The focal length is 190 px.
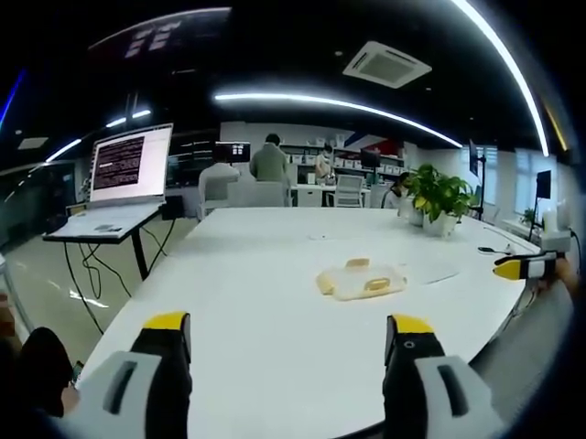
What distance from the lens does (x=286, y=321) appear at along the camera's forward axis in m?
0.286

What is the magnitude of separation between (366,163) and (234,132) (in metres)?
3.942

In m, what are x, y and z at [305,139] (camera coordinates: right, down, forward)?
(0.458, -2.704, 5.562)

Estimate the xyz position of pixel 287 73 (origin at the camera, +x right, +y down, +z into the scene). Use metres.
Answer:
(-0.066, -2.898, 2.812)

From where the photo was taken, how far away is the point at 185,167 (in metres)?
4.519

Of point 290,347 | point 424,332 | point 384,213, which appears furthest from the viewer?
point 384,213

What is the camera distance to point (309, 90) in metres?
3.435

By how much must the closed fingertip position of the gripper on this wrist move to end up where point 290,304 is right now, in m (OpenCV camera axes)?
(0.003, 0.090, 0.207)

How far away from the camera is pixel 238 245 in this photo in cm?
60.1

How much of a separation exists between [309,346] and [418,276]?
1.144 feet

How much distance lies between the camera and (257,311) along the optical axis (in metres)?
0.307

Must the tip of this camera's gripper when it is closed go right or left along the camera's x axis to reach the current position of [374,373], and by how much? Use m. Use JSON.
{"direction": "right", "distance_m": 0.110}

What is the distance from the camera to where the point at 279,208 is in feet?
4.130

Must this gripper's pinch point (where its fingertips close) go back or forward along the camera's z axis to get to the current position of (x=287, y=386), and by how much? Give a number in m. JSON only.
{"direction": "forward", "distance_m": 0.044}

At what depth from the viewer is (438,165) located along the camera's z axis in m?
4.793

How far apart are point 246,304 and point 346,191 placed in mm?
3123

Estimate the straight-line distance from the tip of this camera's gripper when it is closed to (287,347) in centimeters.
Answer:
15.9

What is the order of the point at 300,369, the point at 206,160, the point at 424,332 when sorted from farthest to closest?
1. the point at 206,160
2. the point at 300,369
3. the point at 424,332

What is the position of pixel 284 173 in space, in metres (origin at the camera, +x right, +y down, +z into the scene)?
(-0.093, -0.784, 2.773)

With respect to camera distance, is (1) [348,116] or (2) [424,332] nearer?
(2) [424,332]

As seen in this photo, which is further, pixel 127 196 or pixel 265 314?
pixel 127 196

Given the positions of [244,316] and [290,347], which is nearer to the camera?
[290,347]

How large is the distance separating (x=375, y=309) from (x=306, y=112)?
6.129 metres

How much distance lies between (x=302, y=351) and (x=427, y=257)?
1.703ft

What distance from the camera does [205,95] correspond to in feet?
11.321

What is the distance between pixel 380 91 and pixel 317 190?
2656 mm

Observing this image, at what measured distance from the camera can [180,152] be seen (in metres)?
4.579
